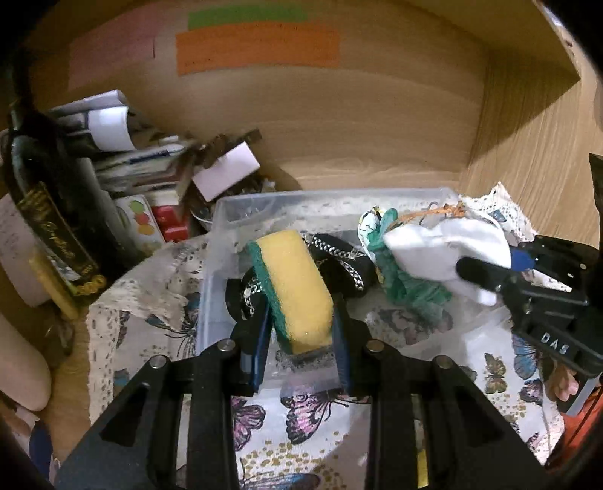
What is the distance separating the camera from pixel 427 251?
0.471 ft

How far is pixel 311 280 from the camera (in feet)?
0.380

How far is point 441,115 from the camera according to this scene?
302 millimetres

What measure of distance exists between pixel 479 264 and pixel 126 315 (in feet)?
0.961

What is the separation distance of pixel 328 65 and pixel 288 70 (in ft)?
0.173

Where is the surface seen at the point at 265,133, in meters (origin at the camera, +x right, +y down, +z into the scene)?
(-0.048, -0.147, 0.281)

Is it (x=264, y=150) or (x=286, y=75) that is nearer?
(x=286, y=75)

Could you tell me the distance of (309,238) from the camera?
0.734ft

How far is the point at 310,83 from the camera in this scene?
0.247 meters

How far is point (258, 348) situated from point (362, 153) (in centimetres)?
33.0

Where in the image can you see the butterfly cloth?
(313, 426)

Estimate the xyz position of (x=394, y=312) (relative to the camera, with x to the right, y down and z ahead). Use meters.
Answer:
(0.086, 0.064, 0.196)

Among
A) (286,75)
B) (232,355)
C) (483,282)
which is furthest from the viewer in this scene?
(286,75)

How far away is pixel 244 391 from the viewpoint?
2.44 inches

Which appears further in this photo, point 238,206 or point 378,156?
point 378,156

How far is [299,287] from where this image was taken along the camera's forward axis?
0.370ft

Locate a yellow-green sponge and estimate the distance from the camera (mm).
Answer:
(298, 290), 112 mm

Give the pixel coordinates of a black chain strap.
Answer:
(347, 260)

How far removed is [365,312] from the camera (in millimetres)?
196

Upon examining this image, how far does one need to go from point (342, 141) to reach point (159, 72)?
0.273 metres
